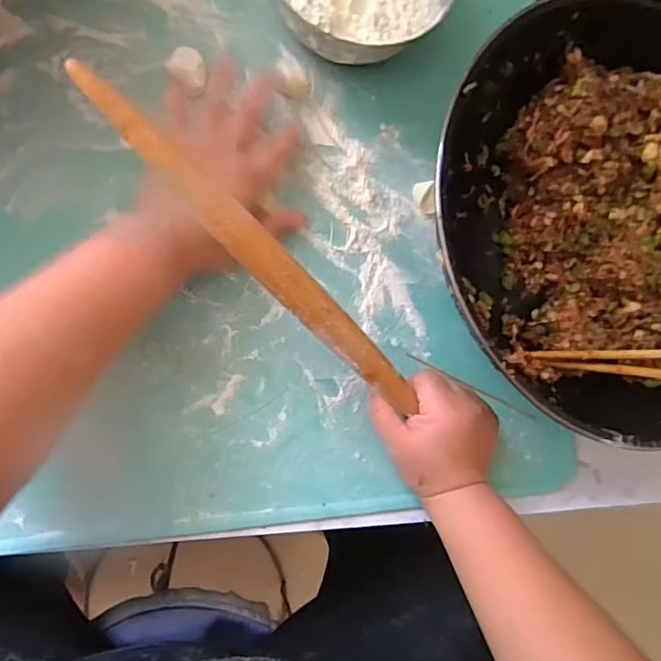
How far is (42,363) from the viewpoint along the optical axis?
0.897ft

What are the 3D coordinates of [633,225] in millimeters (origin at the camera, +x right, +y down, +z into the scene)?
(230, -76, 443)

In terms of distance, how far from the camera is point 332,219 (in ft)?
1.449

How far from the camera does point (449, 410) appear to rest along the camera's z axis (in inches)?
14.73

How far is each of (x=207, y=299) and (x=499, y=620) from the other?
0.298 m

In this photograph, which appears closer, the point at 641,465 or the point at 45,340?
the point at 45,340

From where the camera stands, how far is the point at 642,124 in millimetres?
433

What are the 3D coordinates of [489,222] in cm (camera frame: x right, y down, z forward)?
(12.9, -8.5, 47.0)

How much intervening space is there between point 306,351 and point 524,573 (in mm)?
216

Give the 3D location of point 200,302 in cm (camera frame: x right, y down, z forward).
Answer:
(-10.0, -1.9, 40.8)

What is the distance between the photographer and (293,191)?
43.4cm

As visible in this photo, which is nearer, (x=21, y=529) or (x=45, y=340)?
(x=45, y=340)

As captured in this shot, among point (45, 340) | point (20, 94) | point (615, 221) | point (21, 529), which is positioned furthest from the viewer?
point (615, 221)

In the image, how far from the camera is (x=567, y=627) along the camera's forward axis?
29.3cm

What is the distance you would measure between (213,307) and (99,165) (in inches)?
5.12

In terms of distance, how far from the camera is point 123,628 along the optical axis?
458 mm

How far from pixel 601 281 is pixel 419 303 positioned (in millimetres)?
139

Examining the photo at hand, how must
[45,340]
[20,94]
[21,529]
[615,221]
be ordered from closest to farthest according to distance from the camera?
1. [45,340]
2. [21,529]
3. [20,94]
4. [615,221]

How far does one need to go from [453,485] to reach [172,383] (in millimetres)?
217

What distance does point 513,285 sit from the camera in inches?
18.09

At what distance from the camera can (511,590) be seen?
319mm

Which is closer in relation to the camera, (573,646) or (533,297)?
(573,646)

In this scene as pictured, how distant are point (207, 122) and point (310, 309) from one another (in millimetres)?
160
